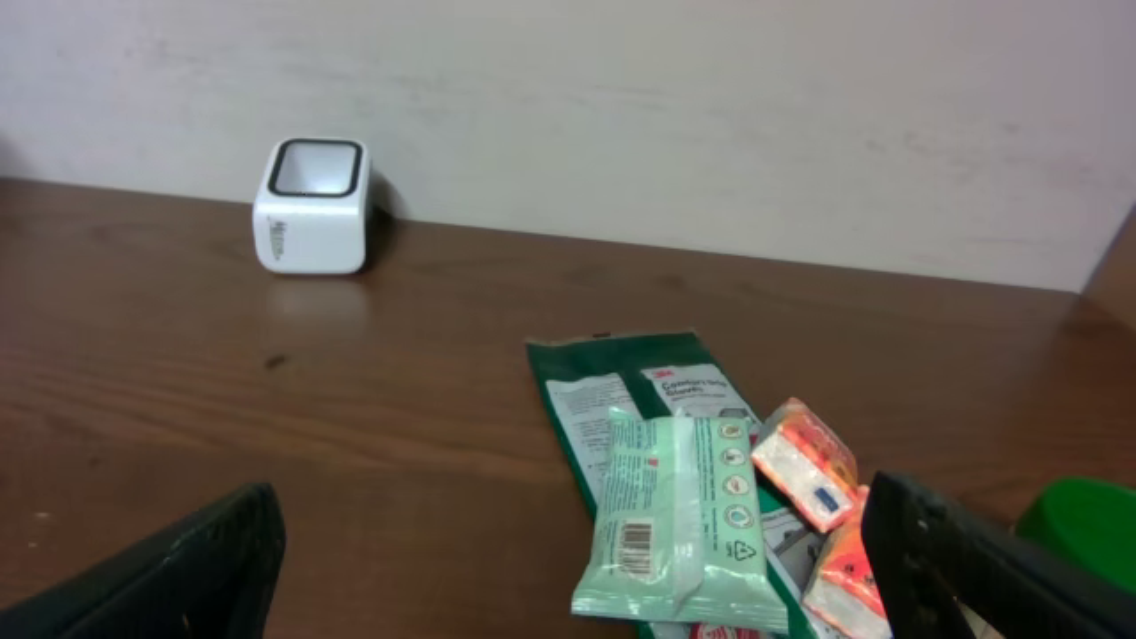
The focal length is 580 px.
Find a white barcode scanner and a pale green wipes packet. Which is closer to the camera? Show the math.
White barcode scanner: at (313, 205), depth ≈ 47.0 cm
Pale green wipes packet: at (677, 567), depth ≈ 24.1 cm
Comparison: 24.1 < 47.0
Closer: pale green wipes packet
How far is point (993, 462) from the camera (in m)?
0.37
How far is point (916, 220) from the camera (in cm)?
59.1
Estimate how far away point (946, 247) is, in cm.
60.4
